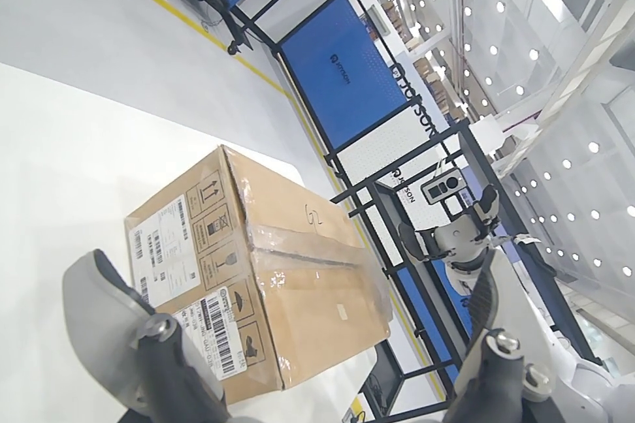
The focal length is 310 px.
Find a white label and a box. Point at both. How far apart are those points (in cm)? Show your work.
White label: pixel (166, 271), depth ~ 31.3 cm
Box: pixel (265, 271), depth ~ 27.8 cm
Offset in the image plane ~ 10.8 cm
Depth offset = 31.3 - 27.8 = 3.5 cm
Straight-line distance = sqrt(offset in the image plane**2 + depth offset**2) = sqrt(10.8**2 + 3.5**2) = 11.4 cm
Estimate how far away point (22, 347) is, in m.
0.24
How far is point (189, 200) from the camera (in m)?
0.31
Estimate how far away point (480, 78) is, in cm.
510.8
